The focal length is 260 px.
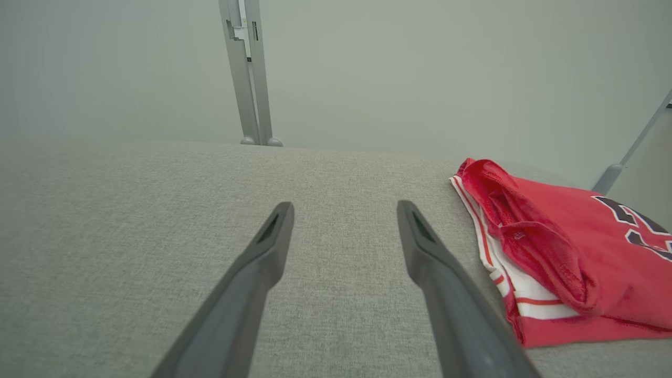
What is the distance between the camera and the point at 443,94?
0.60 m

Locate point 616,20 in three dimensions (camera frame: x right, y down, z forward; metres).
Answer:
(0.583, -0.348, 0.495)

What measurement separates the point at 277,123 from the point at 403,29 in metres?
0.36

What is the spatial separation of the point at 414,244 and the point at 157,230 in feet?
0.73

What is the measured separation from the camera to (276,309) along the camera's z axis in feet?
0.56

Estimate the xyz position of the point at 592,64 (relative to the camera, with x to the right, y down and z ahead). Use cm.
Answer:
(57.4, -27.5, 54.7)

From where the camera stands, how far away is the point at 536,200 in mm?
237

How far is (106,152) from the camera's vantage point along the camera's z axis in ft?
1.10

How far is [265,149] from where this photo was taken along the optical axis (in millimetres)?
373

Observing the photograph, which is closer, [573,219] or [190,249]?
[190,249]

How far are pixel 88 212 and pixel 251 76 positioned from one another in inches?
18.47

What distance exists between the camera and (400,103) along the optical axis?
621 millimetres

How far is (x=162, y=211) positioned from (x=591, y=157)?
97.1 cm

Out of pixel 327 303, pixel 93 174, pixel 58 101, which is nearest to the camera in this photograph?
pixel 327 303

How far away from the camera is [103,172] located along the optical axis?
11.39 inches

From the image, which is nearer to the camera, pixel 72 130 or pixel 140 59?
pixel 140 59

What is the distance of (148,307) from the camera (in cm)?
16.6

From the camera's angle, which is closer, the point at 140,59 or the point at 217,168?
the point at 217,168

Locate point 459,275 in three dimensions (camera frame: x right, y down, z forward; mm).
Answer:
(35, 25, 73)

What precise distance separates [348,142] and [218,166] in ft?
1.38

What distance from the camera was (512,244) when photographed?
0.21 m

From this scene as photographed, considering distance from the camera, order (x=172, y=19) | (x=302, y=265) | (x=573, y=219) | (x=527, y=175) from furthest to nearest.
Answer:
(x=172, y=19) > (x=527, y=175) > (x=573, y=219) > (x=302, y=265)

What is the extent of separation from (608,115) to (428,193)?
68.1 cm
